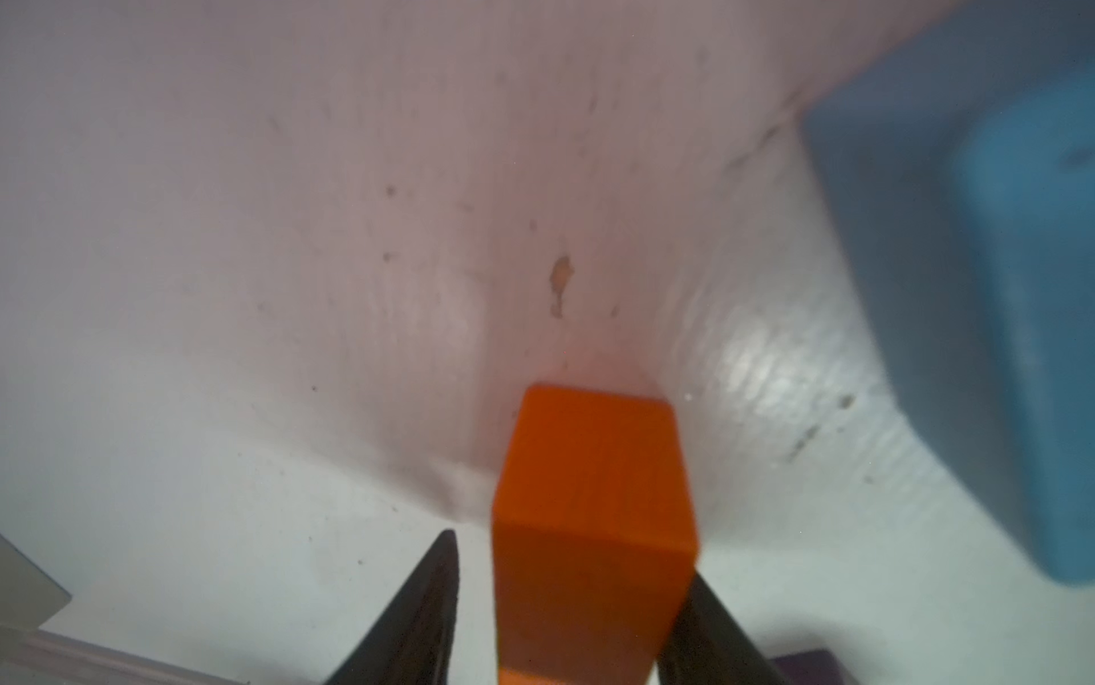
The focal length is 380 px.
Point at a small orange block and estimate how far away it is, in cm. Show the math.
Pixel: (595, 540)
Endpoints: (492, 535), (696, 535)
Span in pixels = 696 - 492 = 204 px
Physical span ≈ 2.9 cm
Depth = focal length × physical span / span in pixels = 380 × 2.9 / 204 = 5.4 cm
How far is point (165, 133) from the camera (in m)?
0.065
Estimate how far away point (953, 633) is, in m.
0.098
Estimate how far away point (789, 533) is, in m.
0.089
